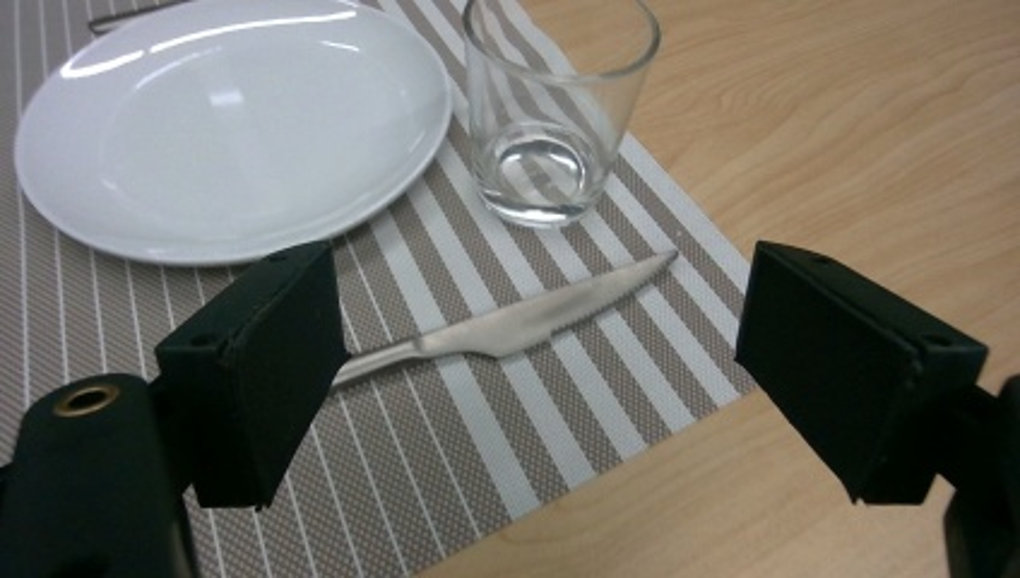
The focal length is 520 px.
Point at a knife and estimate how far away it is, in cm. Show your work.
Location: (496, 333)
Opposite edges: (500, 310), (514, 351)
Span in pixels = √((514 − 500)² + (351 − 310)²) = 43 px
Real span ≈ 1.8 cm
Distance = focal length × real span ÷ span in pixels = 520 × 1.8 ÷ 43 = 21.8 cm
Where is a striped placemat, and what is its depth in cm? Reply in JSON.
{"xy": [465, 439], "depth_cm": 19.0}
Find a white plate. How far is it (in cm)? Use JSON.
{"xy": [239, 124], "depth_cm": 27.1}
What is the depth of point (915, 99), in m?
0.322
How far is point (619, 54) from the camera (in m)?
0.217
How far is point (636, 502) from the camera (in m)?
0.181
